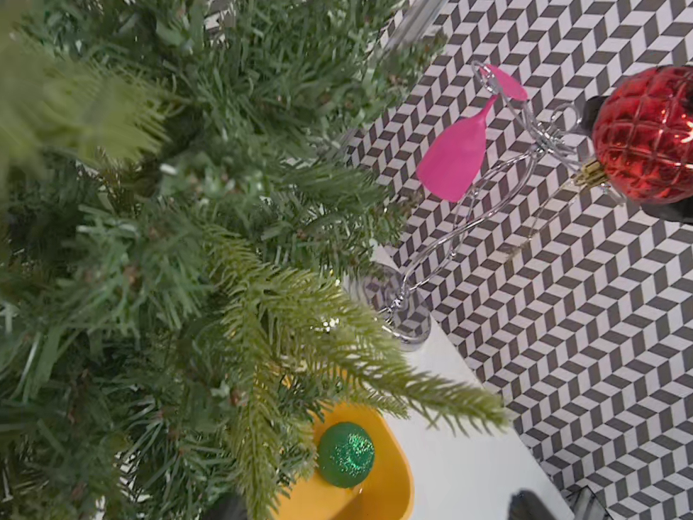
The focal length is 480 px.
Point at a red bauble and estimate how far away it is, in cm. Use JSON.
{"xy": [658, 147], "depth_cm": 19.0}
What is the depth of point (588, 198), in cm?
68.4
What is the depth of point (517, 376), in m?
0.769
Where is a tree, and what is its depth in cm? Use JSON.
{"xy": [96, 366], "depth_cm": 18.5}
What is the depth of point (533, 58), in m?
0.717
